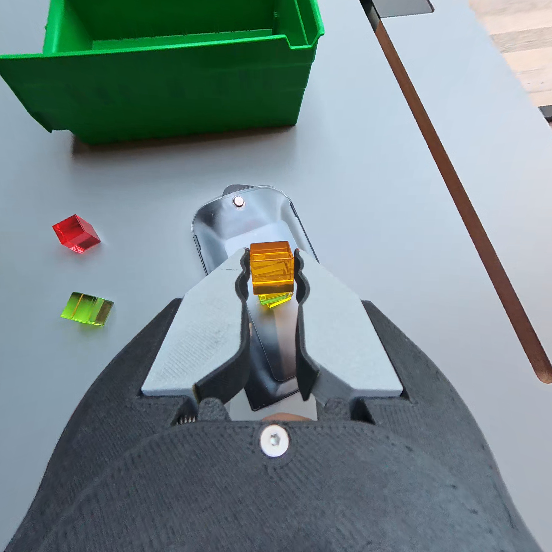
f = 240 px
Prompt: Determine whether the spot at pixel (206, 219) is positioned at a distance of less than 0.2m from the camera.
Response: No.

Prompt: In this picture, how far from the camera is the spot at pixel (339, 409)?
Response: That's 59mm.

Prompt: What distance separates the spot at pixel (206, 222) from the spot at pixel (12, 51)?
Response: My estimate is 396mm.

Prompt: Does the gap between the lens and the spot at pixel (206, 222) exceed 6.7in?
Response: Yes.

